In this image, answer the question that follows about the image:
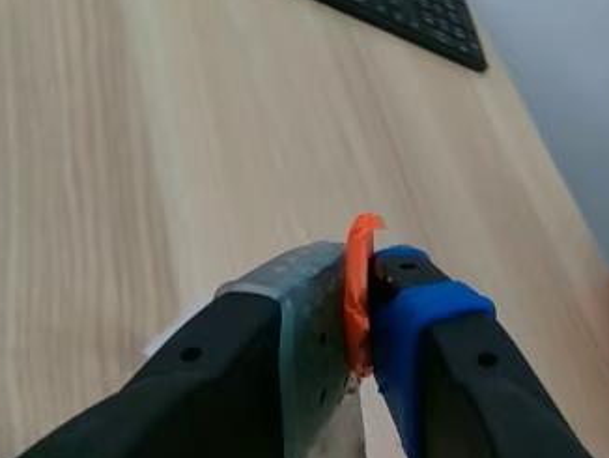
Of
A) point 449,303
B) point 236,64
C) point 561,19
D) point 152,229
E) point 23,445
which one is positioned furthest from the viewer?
point 561,19

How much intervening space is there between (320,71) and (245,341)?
17.46 inches

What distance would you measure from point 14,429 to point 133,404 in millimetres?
211

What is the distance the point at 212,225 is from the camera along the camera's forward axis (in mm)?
376

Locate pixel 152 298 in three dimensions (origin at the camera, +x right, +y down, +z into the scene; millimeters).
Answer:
(-65, 30, 331)

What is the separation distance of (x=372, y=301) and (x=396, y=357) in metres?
0.02

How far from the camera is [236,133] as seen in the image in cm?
42.9

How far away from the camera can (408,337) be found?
102 mm

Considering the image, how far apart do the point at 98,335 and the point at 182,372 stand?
9.12 inches

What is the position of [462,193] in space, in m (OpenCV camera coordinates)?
(0.115, -0.026, 0.528)

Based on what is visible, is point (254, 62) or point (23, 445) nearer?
point (23, 445)

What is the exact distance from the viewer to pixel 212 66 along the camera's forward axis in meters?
0.45

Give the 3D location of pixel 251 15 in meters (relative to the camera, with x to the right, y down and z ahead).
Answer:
(-0.034, -0.144, 0.512)

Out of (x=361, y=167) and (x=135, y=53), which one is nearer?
(x=135, y=53)

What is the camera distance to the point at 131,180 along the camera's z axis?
14.42 inches

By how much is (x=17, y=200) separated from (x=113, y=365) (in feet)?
0.27

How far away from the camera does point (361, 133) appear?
50.2 centimetres

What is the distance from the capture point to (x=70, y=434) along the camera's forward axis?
75mm

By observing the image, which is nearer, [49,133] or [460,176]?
[49,133]

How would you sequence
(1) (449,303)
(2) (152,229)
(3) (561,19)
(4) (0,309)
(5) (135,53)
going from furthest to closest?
(3) (561,19), (5) (135,53), (2) (152,229), (4) (0,309), (1) (449,303)

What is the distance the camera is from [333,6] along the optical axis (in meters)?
0.58

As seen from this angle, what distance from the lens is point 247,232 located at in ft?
1.27

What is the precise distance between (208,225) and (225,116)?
85mm
